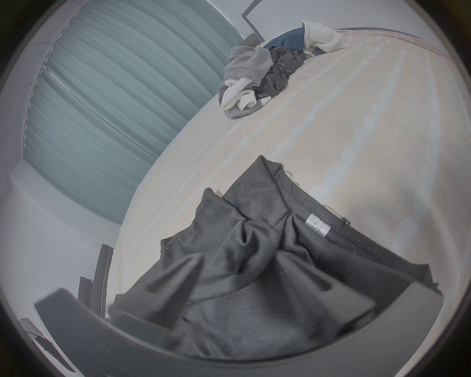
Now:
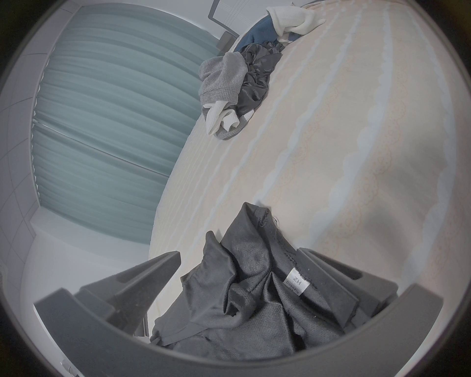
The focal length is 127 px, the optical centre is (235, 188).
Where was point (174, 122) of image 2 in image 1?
[178, 105]
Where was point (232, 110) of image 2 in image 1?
[252, 91]
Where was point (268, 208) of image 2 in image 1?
[281, 165]
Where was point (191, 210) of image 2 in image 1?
[183, 180]
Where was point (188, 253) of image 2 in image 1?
[170, 222]
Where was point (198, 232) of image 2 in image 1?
[189, 199]
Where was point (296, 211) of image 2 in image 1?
[311, 165]
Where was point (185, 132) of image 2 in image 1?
[186, 118]
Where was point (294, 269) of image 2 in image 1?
[312, 215]
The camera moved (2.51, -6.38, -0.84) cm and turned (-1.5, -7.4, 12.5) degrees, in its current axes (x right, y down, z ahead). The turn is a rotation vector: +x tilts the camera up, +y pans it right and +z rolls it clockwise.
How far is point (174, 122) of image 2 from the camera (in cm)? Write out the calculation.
Match in image 1: (178, 105)
Lens distortion: too large to triangulate
Depth: about 122.8 cm
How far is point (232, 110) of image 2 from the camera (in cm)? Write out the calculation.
Match in image 1: (252, 91)
Lens distortion: too large to triangulate
Depth: about 23.2 cm
